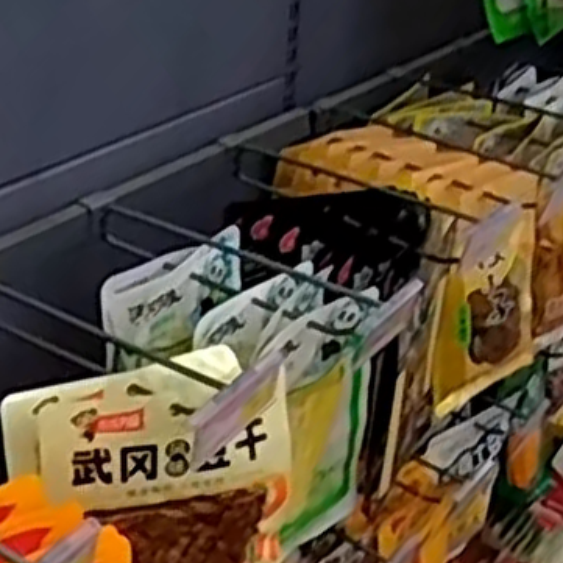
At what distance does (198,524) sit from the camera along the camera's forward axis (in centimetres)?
74.0

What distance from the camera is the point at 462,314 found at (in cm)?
105.2

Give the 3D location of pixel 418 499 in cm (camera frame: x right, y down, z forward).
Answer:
(14.4, 22.9, 110.5)

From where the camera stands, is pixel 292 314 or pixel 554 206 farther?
pixel 554 206

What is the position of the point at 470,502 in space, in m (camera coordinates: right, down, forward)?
(0.226, 0.265, 1.257)

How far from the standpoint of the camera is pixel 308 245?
935 mm

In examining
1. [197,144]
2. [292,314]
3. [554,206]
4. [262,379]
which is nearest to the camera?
[262,379]

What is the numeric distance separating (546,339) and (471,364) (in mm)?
151

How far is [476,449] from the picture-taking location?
3.972 ft

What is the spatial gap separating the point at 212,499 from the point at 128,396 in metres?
0.097

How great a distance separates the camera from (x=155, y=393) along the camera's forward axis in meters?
0.692

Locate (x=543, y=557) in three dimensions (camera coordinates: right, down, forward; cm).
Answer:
(38.1, 40.1, 152.9)

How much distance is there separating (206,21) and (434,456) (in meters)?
0.576

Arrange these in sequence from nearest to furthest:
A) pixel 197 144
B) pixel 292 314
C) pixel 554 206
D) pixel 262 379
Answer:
1. pixel 262 379
2. pixel 292 314
3. pixel 197 144
4. pixel 554 206

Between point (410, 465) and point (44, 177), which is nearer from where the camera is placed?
point (44, 177)

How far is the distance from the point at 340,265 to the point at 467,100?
1.224 ft

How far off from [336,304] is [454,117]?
41.0 centimetres

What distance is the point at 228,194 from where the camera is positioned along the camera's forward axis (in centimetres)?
98.3

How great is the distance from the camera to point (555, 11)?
0.996m

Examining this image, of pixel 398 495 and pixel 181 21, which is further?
pixel 398 495

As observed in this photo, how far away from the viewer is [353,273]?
2.934ft

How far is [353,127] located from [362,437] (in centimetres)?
34.2

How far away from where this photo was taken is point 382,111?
1160 millimetres
